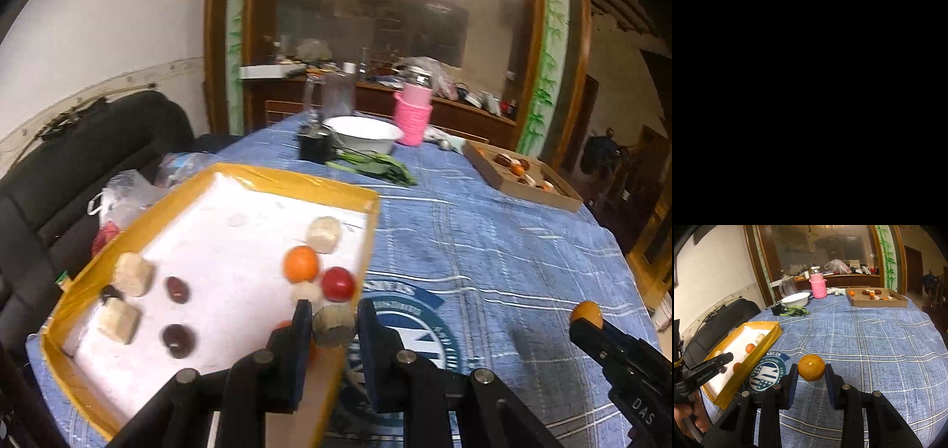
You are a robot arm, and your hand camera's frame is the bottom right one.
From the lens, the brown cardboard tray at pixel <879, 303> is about thirty-five centimetres away.
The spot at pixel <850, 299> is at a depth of forty-three centimetres.
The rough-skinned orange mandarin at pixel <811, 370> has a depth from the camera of ten centimetres.
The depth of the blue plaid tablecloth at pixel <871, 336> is twenty-five centimetres.
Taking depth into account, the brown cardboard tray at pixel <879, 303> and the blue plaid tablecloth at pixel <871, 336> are twenty-two centimetres apart.
